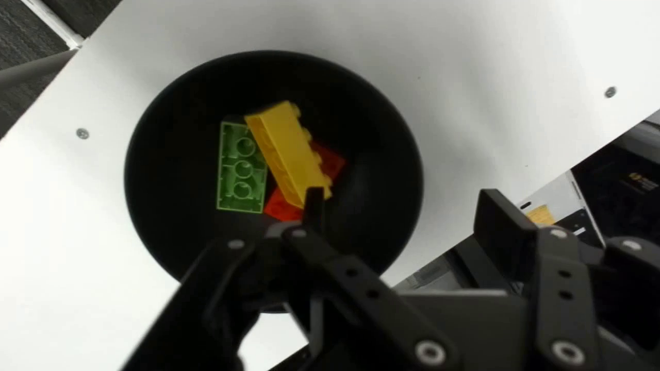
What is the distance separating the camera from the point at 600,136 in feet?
0.952

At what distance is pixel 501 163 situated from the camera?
294 millimetres

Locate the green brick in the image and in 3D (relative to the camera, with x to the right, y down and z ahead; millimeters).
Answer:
(242, 168), at (-60, -13, 255)

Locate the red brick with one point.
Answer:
(281, 207)

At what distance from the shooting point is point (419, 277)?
1066mm

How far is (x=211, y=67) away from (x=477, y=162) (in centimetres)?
20.6

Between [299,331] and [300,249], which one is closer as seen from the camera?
[300,249]

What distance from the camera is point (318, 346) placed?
0.103 meters

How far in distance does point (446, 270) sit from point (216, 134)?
92.2 cm

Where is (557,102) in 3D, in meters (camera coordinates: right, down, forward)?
(0.164, -0.062, 0.275)

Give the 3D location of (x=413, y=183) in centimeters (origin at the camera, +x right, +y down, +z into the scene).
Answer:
(4.8, -0.2, 22.3)

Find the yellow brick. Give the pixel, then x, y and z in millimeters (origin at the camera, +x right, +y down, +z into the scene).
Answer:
(290, 151), at (-24, -21, 224)

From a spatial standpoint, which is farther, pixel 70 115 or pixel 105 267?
pixel 105 267

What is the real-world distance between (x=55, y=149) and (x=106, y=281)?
11.8cm

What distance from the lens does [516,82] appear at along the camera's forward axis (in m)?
0.266

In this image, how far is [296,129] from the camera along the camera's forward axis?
0.739 ft

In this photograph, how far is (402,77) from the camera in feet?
0.850

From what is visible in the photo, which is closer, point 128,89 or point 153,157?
point 153,157

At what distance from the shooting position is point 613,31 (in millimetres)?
255

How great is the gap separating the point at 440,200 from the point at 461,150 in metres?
0.044
